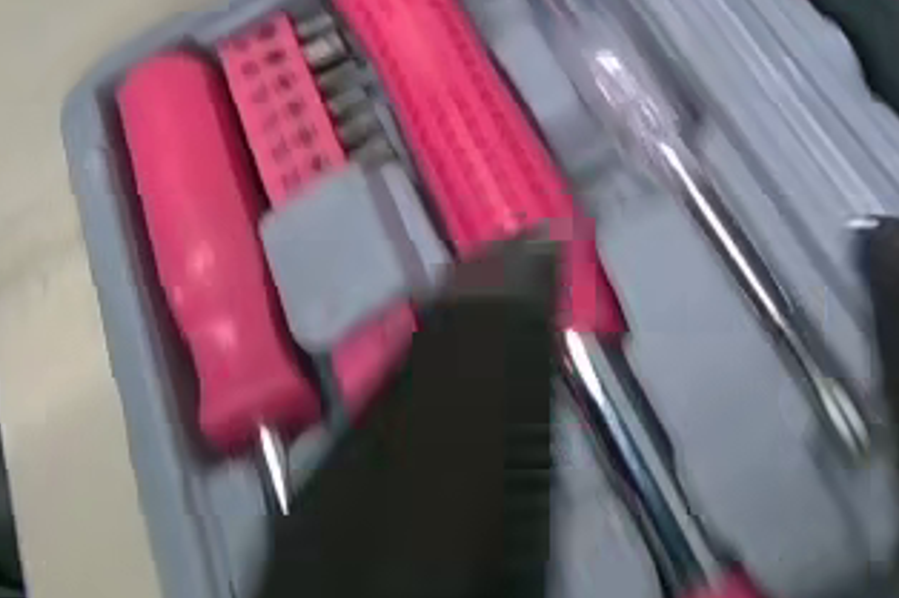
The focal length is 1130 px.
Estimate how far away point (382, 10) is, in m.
0.223
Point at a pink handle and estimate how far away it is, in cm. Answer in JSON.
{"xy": [491, 175], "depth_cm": 19.5}
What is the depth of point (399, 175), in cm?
20.7
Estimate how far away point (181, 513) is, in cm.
18.2
